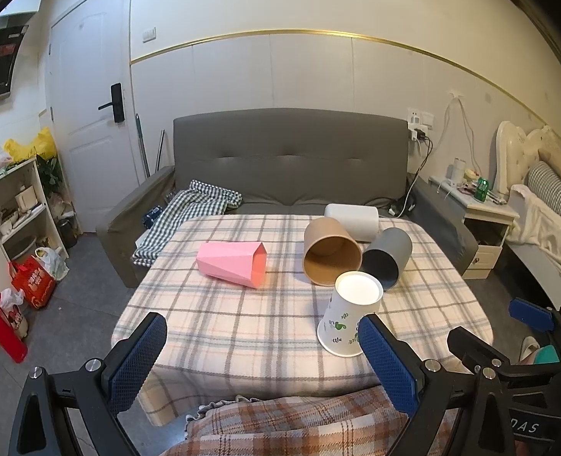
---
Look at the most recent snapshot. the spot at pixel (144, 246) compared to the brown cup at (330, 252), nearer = the brown cup at (330, 252)
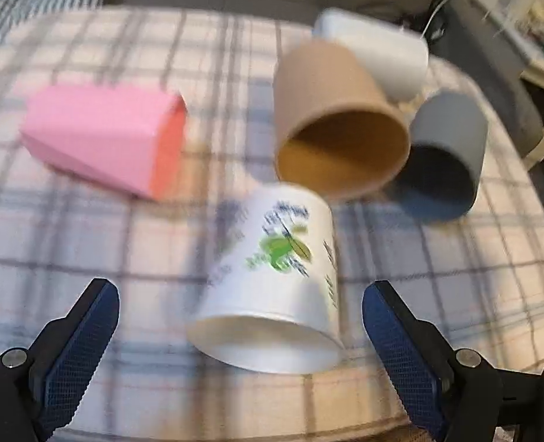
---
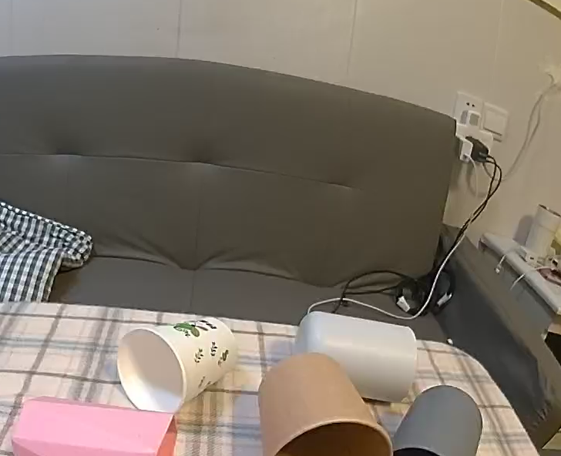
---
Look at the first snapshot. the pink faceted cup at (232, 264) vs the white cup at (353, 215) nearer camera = the pink faceted cup
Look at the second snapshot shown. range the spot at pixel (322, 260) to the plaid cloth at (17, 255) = 174 millimetres
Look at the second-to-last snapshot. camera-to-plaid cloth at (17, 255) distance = 177 millimetres
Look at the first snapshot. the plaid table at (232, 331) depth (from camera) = 271 millimetres
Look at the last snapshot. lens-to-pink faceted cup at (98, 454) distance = 228 millimetres
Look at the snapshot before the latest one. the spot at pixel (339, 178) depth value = 261 millimetres
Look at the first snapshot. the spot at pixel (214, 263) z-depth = 331 millimetres
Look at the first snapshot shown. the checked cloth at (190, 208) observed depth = 918 millimetres
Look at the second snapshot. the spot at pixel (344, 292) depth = 221 millimetres
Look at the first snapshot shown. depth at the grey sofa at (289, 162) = 1040 millimetres
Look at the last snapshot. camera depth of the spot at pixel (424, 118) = 1045 millimetres
